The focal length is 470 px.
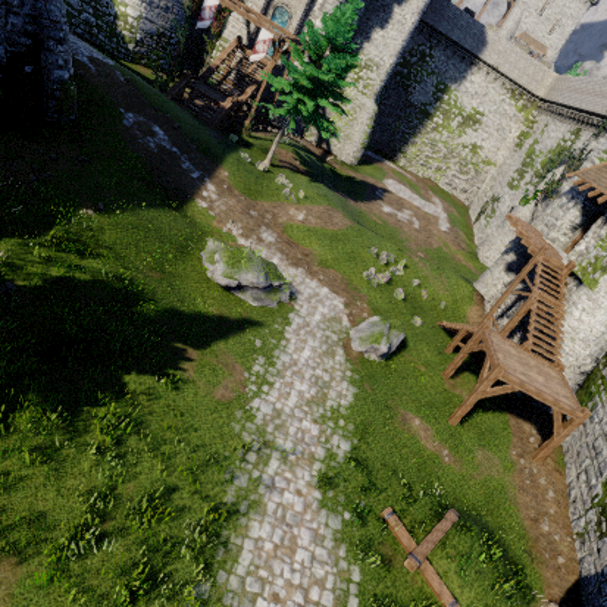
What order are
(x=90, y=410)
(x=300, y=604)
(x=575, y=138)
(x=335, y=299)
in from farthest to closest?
1. (x=575, y=138)
2. (x=335, y=299)
3. (x=90, y=410)
4. (x=300, y=604)

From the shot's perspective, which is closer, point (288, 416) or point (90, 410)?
point (90, 410)

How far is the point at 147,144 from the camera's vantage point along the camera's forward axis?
22944 mm

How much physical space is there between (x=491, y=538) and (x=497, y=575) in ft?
4.50

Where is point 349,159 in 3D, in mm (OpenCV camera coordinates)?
(4380, -13409, 43303)

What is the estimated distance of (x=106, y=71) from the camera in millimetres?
24461

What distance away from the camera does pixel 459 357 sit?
1988 centimetres

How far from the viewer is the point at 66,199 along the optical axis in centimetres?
1649

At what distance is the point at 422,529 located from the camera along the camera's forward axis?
13.5 m

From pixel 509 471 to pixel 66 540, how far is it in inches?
577

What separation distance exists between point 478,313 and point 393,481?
1605 cm

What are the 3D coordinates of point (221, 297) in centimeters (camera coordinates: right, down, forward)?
(-305, -23, 1839)

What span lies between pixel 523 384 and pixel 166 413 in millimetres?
12185

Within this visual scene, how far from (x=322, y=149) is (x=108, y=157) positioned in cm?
2638

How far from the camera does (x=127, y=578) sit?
960 cm

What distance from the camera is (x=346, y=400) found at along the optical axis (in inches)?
655

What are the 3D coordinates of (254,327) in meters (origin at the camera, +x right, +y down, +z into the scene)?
(-1.73, 0.87, 17.87)

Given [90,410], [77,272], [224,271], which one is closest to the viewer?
[90,410]

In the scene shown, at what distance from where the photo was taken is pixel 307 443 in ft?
47.3

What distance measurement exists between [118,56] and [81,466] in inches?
1412

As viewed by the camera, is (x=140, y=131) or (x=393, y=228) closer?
(x=140, y=131)

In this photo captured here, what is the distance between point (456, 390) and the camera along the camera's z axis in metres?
20.2

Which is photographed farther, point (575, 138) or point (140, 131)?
point (575, 138)
